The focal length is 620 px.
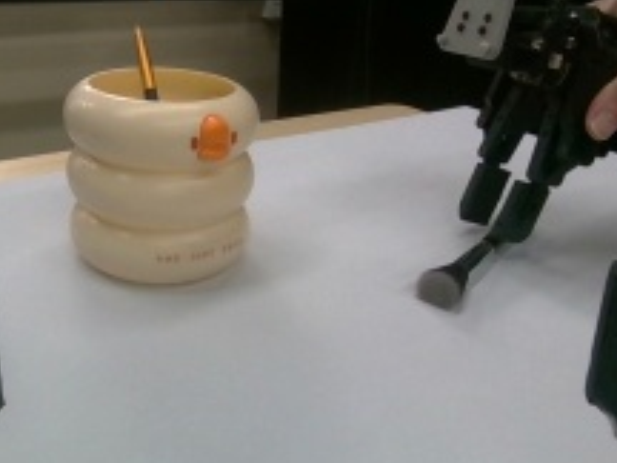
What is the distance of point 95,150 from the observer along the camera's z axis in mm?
294

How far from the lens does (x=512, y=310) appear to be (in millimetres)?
353

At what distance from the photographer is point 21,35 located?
1412 mm

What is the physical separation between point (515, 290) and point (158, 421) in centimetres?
22.6

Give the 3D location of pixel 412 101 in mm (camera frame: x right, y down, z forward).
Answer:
(258, -330, 1629)

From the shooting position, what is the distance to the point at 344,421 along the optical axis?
25.3 cm

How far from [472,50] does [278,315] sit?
18.4 cm

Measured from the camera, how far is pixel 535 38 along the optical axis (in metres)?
0.35

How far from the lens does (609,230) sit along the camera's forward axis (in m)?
0.47

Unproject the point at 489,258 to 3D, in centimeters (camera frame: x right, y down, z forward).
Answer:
(10.7, 1.7, 38.7)

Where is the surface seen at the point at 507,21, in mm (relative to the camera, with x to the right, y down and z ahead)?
(104, -111, 347)

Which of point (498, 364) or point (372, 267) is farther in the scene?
point (372, 267)

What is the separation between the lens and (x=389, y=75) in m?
1.66

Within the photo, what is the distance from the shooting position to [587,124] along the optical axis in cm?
36.1

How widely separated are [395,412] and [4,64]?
57.33 inches

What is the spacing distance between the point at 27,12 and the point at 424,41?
0.96m

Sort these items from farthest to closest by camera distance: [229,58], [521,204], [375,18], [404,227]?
[229,58] → [375,18] → [404,227] → [521,204]

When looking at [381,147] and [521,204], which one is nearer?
[521,204]

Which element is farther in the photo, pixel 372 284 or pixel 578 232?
pixel 578 232

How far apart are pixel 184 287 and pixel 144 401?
0.09 metres

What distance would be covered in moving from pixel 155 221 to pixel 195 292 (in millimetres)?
47

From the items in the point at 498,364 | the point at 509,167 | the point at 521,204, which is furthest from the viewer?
the point at 509,167

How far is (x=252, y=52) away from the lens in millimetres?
1951
